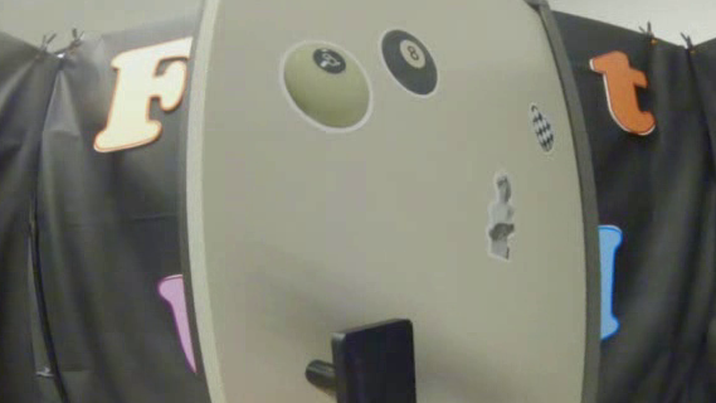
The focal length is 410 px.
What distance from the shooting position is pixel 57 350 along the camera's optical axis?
0.687m

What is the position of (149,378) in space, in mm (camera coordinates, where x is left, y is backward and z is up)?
(454, -713, -391)

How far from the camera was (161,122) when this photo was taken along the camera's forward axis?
0.831 m

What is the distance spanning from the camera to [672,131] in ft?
3.030

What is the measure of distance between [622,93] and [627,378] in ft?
2.926

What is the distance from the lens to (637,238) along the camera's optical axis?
0.886 meters

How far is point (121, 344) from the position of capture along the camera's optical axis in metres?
0.722

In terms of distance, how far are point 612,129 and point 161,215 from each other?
43.03 inches

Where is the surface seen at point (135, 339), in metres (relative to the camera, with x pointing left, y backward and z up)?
(0.478, -0.733, -0.297)

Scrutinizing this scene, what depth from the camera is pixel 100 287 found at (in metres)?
0.745

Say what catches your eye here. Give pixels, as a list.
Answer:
- tall white cabinet door (386, 232)

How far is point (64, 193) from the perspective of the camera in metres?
0.781

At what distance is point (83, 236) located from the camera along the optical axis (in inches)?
30.23

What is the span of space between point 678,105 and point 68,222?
1.622 m

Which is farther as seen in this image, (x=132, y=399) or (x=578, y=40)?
(x=578, y=40)

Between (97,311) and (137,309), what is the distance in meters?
0.099
